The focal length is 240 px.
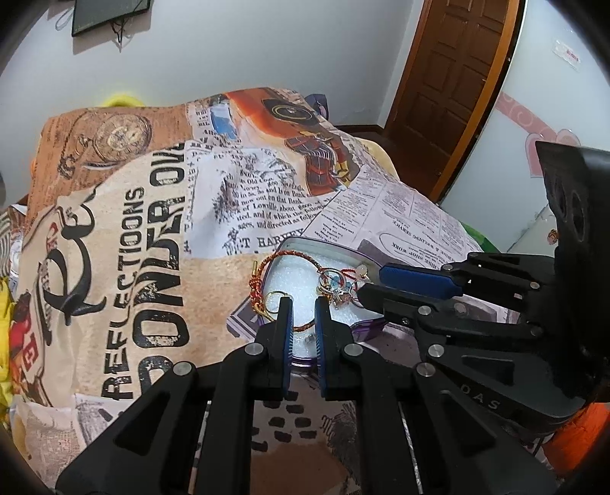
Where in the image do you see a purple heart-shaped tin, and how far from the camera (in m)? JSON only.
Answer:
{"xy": [366, 329], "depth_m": 0.148}

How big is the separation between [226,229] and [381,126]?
7.334 feet

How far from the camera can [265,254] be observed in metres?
0.210

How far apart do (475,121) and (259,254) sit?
116.7 centimetres

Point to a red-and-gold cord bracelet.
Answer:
(262, 283)

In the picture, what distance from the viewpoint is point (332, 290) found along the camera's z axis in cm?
16.6

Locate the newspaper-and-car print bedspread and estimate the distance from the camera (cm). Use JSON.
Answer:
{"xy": [153, 213], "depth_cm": 19.5}

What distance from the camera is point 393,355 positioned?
6.02 inches

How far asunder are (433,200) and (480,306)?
1.171 meters

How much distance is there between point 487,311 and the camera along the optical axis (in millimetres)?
178

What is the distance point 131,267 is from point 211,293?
79mm

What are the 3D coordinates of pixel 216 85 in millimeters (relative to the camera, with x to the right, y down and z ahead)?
(-490, -879, 1003)

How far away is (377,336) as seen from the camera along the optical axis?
166 mm

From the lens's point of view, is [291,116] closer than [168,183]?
No

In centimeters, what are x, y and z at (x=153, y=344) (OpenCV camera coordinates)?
(-9.4, 6.1, 11.3)

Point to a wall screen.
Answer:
(110, 13)

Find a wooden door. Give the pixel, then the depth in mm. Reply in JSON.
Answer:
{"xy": [450, 76], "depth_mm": 1159}

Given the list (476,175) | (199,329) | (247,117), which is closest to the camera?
(199,329)

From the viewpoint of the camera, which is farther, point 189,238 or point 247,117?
point 247,117

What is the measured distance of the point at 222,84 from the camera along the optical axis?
101.5 cm

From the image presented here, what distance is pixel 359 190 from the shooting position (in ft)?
0.980

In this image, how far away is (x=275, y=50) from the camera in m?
1.001
